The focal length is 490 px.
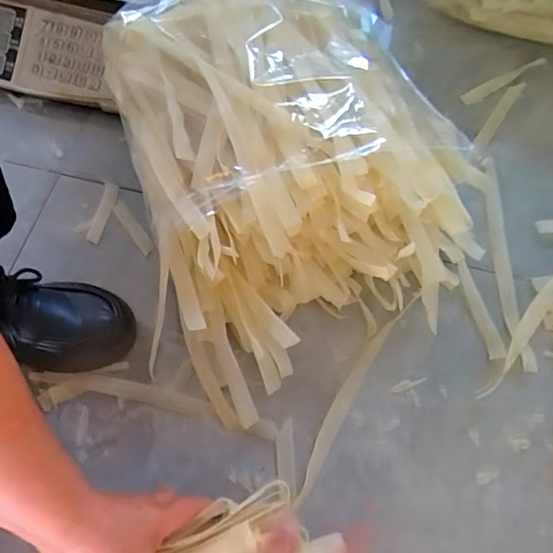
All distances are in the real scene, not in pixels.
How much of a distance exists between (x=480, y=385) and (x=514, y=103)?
1.377 ft

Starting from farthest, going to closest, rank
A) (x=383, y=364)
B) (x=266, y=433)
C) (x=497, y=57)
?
(x=497, y=57)
(x=383, y=364)
(x=266, y=433)

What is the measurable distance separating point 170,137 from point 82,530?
35.8cm

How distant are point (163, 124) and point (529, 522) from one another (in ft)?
1.76

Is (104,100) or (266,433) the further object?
(104,100)

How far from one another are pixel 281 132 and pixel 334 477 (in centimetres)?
34.1

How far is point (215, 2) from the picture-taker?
535 mm

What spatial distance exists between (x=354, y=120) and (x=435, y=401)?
30.4 centimetres

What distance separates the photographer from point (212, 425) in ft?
1.66

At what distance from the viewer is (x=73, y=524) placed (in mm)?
326

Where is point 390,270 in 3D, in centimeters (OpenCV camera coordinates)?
(11.2, -0.6, 49.5)

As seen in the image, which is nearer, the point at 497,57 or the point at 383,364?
the point at 383,364

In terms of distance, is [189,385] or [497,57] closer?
[189,385]

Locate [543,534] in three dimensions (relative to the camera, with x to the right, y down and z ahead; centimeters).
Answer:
(25.1, 24.2, 49.4)

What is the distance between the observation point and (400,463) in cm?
50.6

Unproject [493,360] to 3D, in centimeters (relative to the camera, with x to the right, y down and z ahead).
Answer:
(23.2, 8.9, 54.8)

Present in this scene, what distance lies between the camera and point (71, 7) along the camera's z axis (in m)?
0.61

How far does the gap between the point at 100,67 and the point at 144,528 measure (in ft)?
1.76

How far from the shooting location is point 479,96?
71.6 cm

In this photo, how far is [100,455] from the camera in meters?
0.48

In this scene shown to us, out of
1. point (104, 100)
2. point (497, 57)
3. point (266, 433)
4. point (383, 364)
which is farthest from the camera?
point (497, 57)

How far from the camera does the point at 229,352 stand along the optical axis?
1.579 feet

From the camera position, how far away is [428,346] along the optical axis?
0.56 meters
